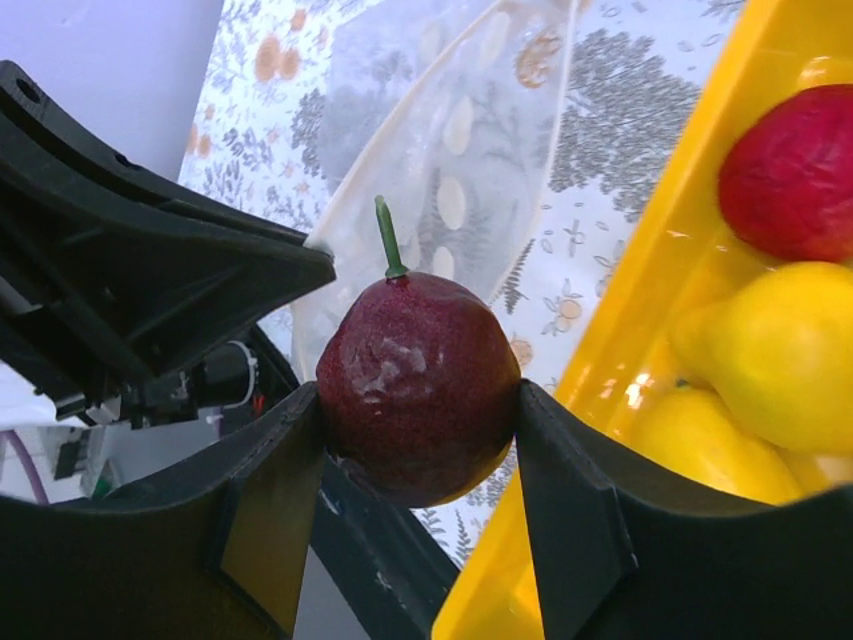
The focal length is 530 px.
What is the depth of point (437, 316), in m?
0.126
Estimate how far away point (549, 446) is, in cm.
10.6
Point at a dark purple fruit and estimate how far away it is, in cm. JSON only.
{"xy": [419, 374], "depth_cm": 12.1}
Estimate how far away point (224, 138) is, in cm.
56.4
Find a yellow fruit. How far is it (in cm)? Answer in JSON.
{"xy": [771, 347], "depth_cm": 18.1}
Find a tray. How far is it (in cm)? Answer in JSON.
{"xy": [685, 260], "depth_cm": 24.7}
